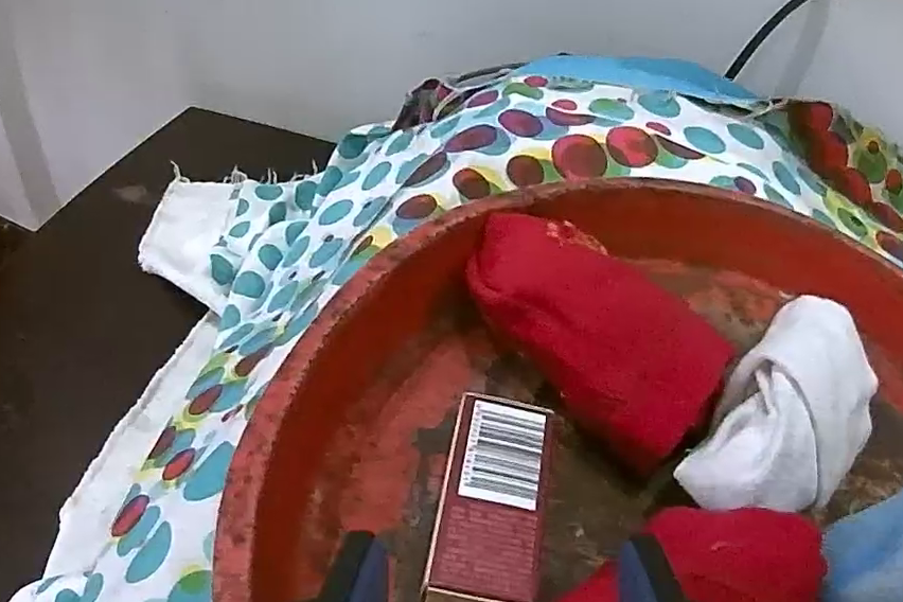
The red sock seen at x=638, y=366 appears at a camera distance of 0.193 m.
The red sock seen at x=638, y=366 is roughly 0.047 m across.
